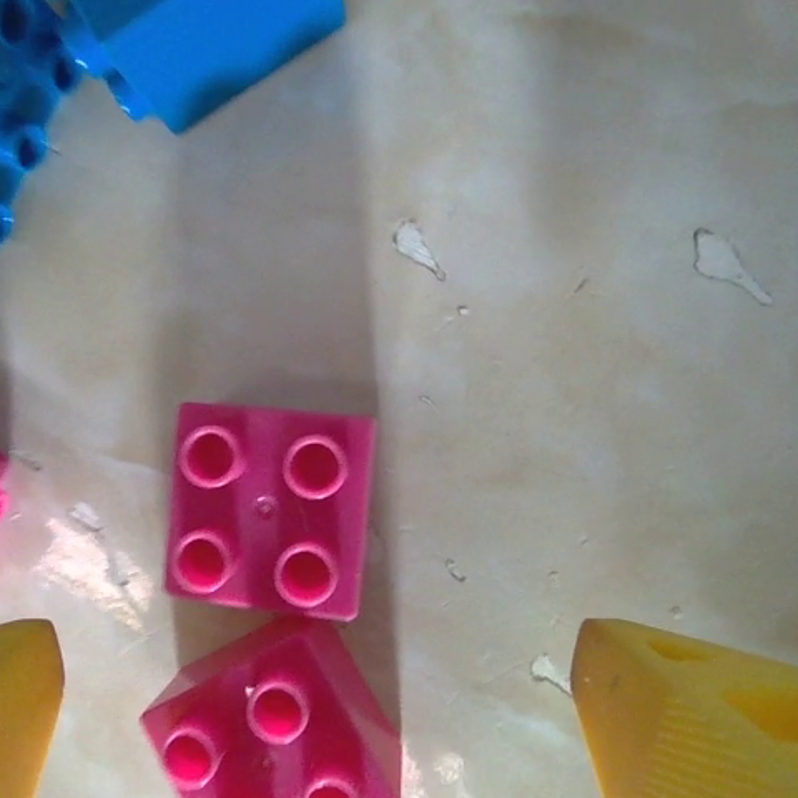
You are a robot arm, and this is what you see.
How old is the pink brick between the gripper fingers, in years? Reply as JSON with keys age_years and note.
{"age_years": null, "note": "can't tell the brick's age from a photo"}
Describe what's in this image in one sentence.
Two yellow gripper fingers at the bottom edge reach over a worn, beige marbled surface with pink studded toy bricks and blue ones in the top left corner.
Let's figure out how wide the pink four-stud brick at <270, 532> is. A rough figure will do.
About 0.03 m
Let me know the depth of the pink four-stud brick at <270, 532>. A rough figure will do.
About 0.10 m
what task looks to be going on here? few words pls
Picking up or sorting toy bricks
